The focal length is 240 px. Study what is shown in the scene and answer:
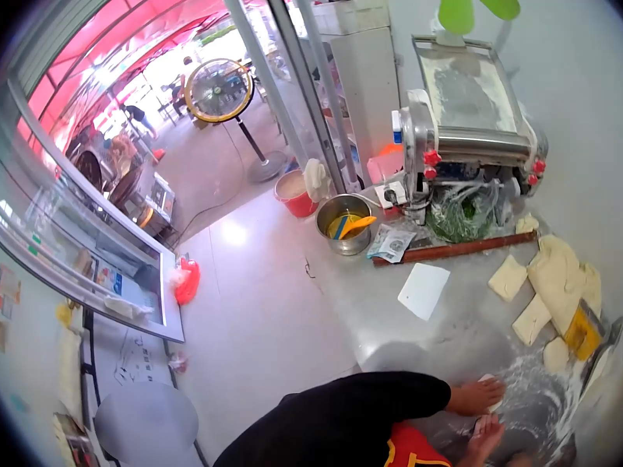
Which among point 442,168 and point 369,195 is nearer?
point 442,168

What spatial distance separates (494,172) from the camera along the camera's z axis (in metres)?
0.579

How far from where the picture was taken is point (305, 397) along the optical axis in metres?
0.229

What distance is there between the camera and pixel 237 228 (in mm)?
1995

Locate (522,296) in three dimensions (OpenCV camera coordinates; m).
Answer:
(0.577, 0.175, 0.450)

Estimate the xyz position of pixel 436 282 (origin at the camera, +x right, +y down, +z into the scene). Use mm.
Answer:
(331, 130, 566)

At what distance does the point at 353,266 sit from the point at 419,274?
0.190 m

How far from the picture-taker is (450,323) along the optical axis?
0.500 meters

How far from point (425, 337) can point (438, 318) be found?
5.9 centimetres

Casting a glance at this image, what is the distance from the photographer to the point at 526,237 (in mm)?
503

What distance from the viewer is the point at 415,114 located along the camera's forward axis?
0.422 metres

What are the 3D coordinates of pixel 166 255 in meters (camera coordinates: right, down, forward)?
(-1.297, 0.194, 1.849)

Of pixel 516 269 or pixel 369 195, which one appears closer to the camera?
pixel 516 269

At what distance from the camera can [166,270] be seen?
5.727 ft

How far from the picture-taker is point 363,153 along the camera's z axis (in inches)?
48.02

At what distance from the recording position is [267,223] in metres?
1.908

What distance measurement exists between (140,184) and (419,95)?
2449mm

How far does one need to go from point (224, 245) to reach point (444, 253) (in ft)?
5.736

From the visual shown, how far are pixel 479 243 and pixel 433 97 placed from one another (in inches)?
16.25

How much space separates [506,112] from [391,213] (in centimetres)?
47.7
